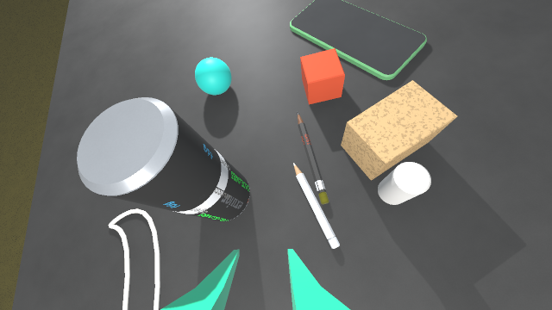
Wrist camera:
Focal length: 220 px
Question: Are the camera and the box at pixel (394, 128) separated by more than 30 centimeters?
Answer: nope

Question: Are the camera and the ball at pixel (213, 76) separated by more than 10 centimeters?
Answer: yep

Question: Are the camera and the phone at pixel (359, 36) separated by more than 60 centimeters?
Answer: nope

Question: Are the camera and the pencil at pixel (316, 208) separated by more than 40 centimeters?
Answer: nope

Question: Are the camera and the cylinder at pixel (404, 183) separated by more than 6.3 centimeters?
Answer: yep

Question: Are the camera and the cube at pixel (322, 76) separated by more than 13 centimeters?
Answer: yep

